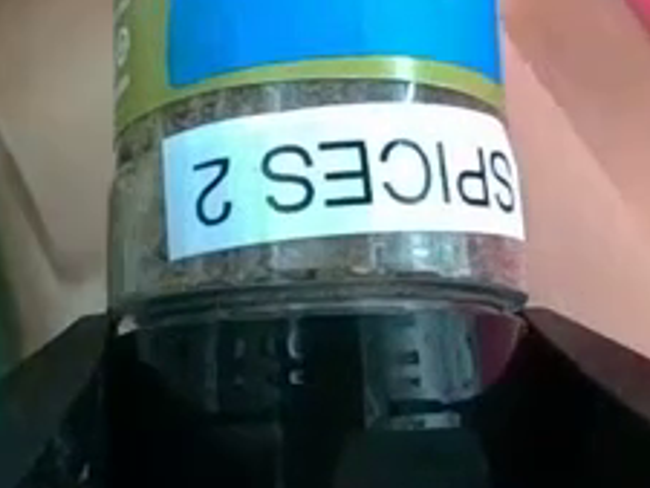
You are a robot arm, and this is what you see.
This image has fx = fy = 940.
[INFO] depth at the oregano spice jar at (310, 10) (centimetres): 9
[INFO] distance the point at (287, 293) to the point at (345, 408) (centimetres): 1
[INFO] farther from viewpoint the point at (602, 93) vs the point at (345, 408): point at (602, 93)
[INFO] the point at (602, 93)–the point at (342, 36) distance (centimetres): 9
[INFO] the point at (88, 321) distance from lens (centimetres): 10
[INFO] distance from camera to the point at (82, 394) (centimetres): 8
